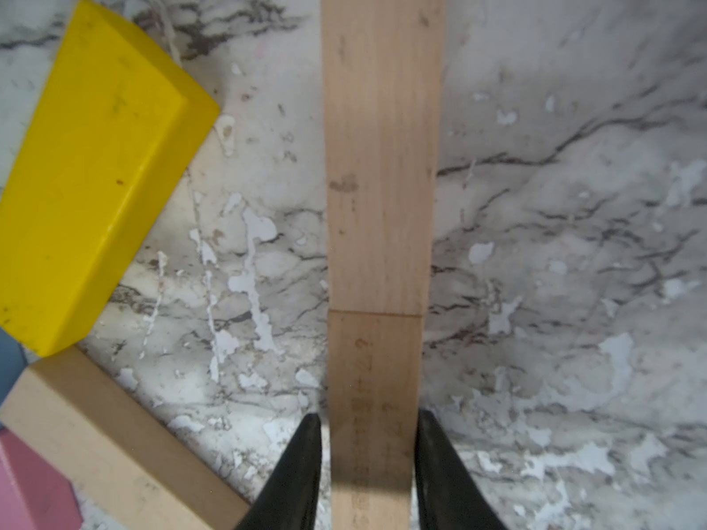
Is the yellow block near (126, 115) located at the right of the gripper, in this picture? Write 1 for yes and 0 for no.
0
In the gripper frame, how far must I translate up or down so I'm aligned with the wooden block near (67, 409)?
0.2 inches up
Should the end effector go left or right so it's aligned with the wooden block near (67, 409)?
left
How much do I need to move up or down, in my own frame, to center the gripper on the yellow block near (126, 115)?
3.4 inches up
